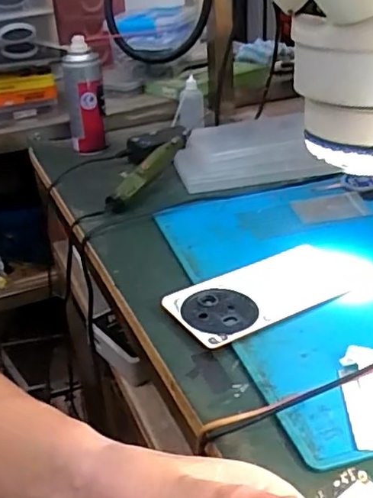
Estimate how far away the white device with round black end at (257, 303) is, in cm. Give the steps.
Opposite edges: (181, 325), (350, 263)
Real size: about 14.5 cm
Apparent size = sqrt((350 - 181)^2 + (325 - 263)^2) = 180 px
Focal length: about 560 px
Distance = focal length * real size / apparent size = 560 * 14.5 / 180 = 45.1 cm
